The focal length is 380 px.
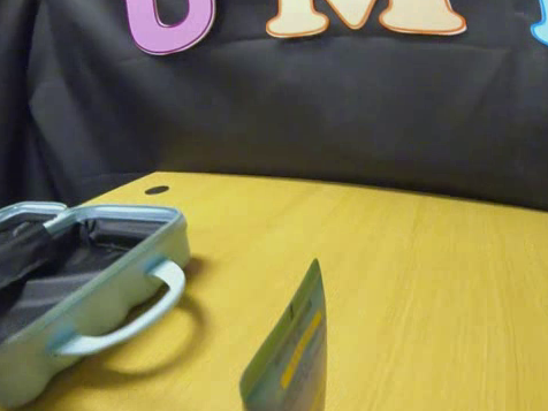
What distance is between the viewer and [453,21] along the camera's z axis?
546 millimetres

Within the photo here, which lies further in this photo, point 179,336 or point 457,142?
point 457,142

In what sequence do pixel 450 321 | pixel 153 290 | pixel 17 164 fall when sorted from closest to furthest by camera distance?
1. pixel 450 321
2. pixel 153 290
3. pixel 17 164

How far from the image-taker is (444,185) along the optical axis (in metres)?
0.666

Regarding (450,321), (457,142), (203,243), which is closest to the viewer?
(450,321)

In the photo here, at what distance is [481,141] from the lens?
60.6cm

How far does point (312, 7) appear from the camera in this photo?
0.616m

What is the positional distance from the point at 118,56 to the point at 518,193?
0.964m

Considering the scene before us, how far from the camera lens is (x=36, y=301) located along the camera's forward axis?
0.407 m

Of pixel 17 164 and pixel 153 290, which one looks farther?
pixel 17 164

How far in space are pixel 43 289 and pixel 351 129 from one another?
24.14 inches

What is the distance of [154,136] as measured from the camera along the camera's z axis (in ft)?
2.815

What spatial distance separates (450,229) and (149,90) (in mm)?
729

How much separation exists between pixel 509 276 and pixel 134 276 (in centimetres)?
44.4

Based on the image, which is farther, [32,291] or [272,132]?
[272,132]

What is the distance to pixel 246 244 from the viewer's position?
1.679ft

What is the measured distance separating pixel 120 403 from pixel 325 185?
60.0 centimetres

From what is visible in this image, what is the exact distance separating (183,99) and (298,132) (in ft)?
0.917

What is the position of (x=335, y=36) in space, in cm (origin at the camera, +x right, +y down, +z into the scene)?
(11.0, -37.1, 62.7)

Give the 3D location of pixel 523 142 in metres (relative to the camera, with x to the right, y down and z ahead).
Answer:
(0.461, -0.160, 0.572)

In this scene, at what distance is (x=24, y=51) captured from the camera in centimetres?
83.1

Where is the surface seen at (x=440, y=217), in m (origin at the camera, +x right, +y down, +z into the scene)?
(0.277, 0.013, 0.572)

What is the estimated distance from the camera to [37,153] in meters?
0.920
